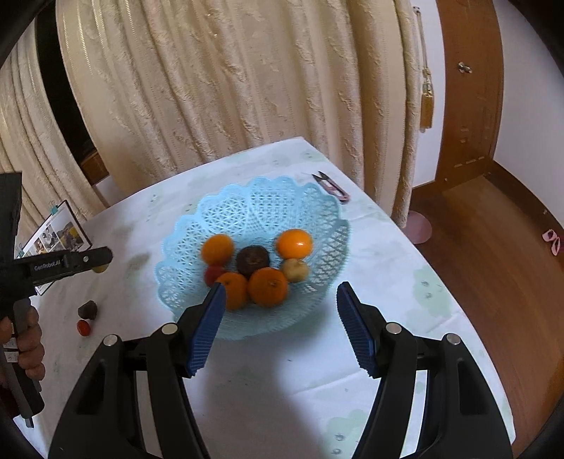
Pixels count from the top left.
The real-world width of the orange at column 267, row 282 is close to 3.8 cm.
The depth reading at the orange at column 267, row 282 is 20.0 cm.
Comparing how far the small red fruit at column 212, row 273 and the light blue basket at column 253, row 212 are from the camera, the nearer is the small red fruit.
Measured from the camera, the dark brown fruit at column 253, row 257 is 23.4 cm away.
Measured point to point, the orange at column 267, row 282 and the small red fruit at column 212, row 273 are 7.1 cm apart.
